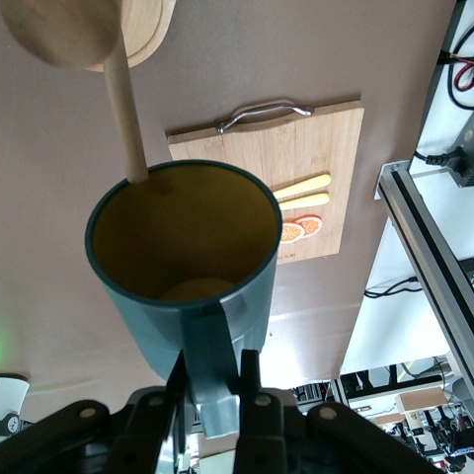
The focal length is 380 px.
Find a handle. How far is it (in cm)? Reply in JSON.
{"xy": [211, 360], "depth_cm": 13.6}
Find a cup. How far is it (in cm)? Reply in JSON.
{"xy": [183, 242], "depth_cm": 21.2}
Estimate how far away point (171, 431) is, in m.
0.11
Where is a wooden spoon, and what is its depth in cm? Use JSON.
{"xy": [124, 109], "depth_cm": 15.3}
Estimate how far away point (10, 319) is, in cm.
77.4
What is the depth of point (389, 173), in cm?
56.9
